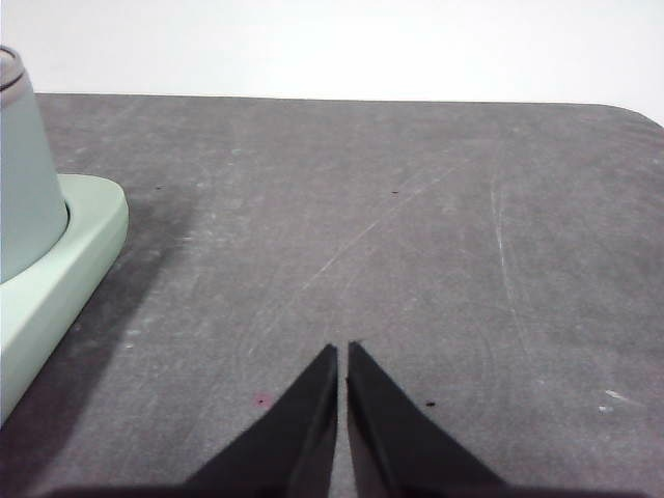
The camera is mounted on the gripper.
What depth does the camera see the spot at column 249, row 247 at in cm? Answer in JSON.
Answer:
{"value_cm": 36.8}
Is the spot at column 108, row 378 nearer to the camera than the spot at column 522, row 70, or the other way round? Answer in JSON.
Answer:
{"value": "spot at column 108, row 378"}
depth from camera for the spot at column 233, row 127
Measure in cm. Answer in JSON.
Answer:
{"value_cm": 58.4}
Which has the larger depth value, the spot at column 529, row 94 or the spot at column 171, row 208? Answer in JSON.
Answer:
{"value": "spot at column 529, row 94"}
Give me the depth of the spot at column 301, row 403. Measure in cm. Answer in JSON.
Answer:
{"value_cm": 9.0}
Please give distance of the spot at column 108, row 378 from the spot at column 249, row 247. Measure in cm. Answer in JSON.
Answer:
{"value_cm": 14.2}
